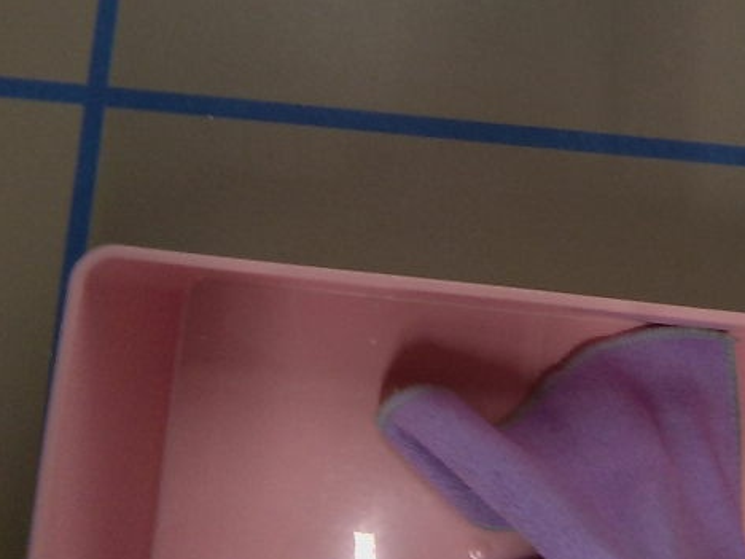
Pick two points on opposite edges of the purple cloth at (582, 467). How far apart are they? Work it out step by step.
Physical size ~ 14.6 cm
Endpoints: (433, 484), (737, 451)
Apparent size = sqrt((737 - 433)**2 + (484 - 451)**2) = 306 px
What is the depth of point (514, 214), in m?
0.365
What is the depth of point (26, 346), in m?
0.351
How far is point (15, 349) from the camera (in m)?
0.351
